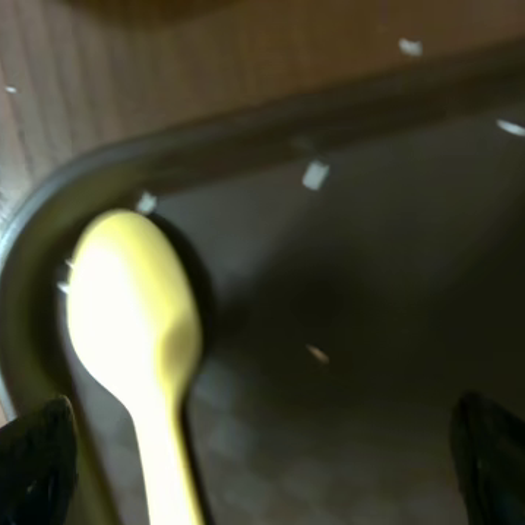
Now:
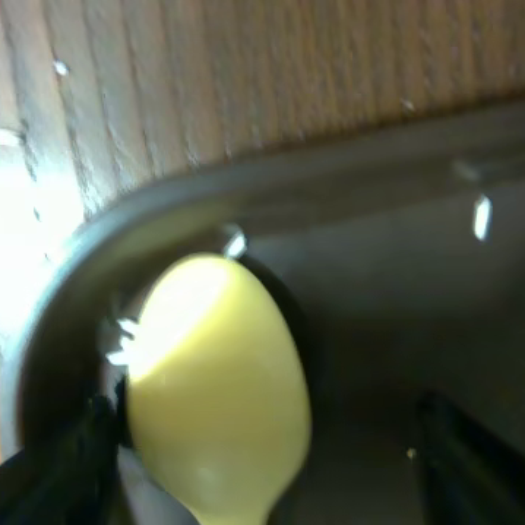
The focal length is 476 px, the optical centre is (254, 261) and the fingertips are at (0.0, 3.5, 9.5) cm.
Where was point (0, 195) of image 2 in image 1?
out of view
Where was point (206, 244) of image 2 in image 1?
[124, 203]
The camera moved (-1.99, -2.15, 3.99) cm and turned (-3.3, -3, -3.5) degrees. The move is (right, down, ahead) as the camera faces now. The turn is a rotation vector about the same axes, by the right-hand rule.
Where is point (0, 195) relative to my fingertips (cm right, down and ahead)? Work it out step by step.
Same point in image 1: out of view, so can't triangulate
Depth by eye: about 9.3 cm
Right of the camera = (x - centre x) * depth / focal length = (0 - 254) * 9.3 / 476 = -5.0 cm
Down from the camera = (y - centre y) * depth / focal length = (195 - 261) * 9.3 / 476 = -1.3 cm
Offset = (right, down, depth) - fingertips = (-5.0, -1.3, 9.3) - (0.0, 3.5, 9.5) = (-5.0, -4.8, -0.2) cm
Between the fingers? no
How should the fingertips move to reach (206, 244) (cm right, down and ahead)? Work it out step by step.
Same point in image 1: (124, 203)
Lens distortion: small
With the camera's turn undone = (124, 203) rotated by (3.3, 3, 3.5) degrees = (154, 169)
Disparity in y = 169 - 244 = -75 px
Pixels from centre = 169 - 261 = -92 px
Depth = (focal length * move down - pixels from centre * move ahead) / disparity = (476 * (-2.15) - (-92) * 3.99) / (-75) = (-1023.4 - (-367.08)) / (-75) = -656.32 / (-75) = 8.8 cm
Right of the camera = (x - centre x) * depth / focal length = (206 - 254) * 8.8 / 476 = -0.9 cm
Down from the camera = (y - centre y) * depth / focal length = (244 - 261) * 8.8 / 476 = -0.3 cm
Offset = (right, down, depth) - fingertips = (-0.9, -0.3, 8.8) - (0.0, 3.5, 9.5) = (-0.9, -3.8, -0.7) cm
Between the fingers? no
